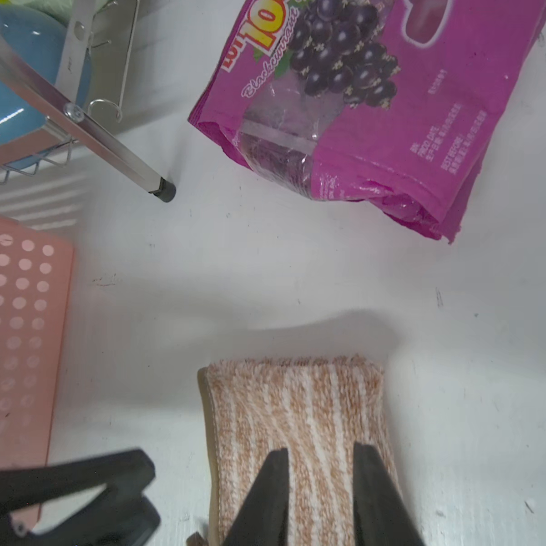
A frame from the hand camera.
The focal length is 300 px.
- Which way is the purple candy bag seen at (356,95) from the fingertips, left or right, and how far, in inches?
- About 1.0 inches right.
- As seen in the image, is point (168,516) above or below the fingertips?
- In the image, point (168,516) is below the fingertips.
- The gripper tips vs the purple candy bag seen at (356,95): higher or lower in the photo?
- The gripper tips are lower in the photo.
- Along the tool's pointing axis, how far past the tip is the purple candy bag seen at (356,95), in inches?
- Still 4.4 inches.
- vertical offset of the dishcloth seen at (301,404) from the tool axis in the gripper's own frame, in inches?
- Go 2.4 inches down.
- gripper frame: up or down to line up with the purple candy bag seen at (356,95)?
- The gripper should go up.
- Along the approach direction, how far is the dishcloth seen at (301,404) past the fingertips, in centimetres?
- The dishcloth seen at (301,404): 7.6 centimetres.
